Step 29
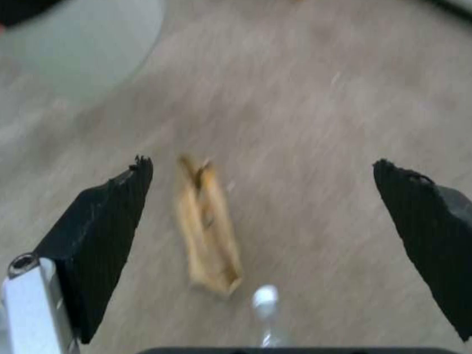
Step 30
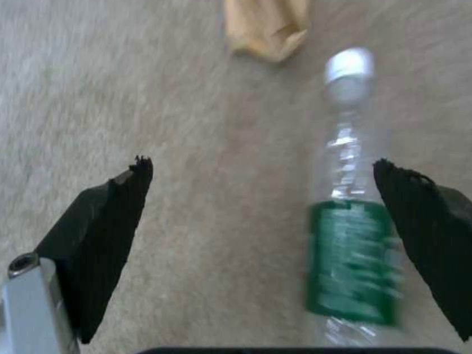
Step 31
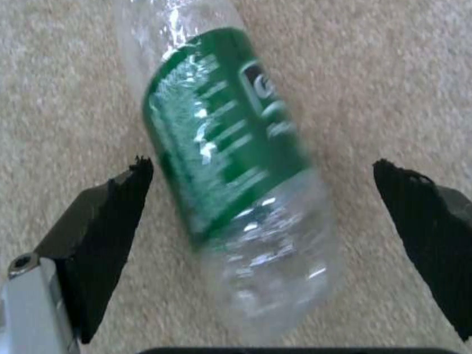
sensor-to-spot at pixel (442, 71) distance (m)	0.164
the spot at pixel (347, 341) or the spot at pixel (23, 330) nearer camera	spot at pixel (23, 330)
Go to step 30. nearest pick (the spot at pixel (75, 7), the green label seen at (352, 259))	green label seen at (352, 259)
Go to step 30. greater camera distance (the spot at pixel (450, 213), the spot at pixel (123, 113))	spot at pixel (123, 113)
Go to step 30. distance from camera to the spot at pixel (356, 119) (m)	0.222
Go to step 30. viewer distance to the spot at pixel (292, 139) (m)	0.235
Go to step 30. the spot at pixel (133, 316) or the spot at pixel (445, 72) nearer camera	spot at pixel (445, 72)
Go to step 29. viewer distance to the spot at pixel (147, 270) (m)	0.434
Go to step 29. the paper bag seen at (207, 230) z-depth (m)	0.434
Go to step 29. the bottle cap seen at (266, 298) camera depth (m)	0.421
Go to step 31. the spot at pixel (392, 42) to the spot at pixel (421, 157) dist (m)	0.055
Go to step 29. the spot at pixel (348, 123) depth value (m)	0.624
